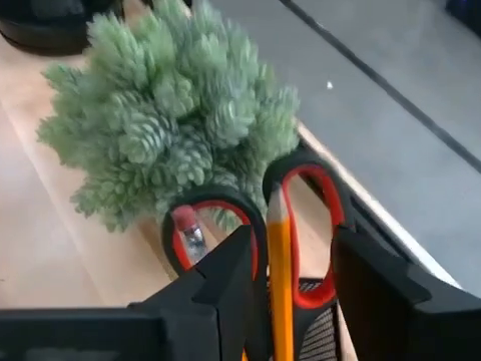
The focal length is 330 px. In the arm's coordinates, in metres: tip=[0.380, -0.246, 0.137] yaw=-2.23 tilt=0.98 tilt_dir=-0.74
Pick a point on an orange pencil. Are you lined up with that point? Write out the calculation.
Orange pencil: at (279, 271)
Where the gripper would land if lowered vertically: (293, 246)
Offset right in the picture ~ -0.005 m
Offset up in the picture ~ -0.006 m
Picture right, in the arm's axes = (cos(yaw), sin(yaw)) = (cos(-2.23), sin(-2.23)) = (-0.612, -0.790)
Picture up, in the arm's axes = (-sin(yaw), cos(yaw)) = (0.790, -0.612)
Move = offset right * picture right + offset up * picture up = -0.005 * (-0.612, -0.790) + (-0.006) * (0.790, -0.612) = (-0.002, 0.008) m
Goal = tip + move = (0.380, -0.246) + (-0.002, 0.008) = (0.378, -0.238) m
Distance to move = sqrt((-0.002)**2 + 0.008**2) = 0.008 m
Lined up (within 0.02 m)? 0.008 < 0.02, so yes
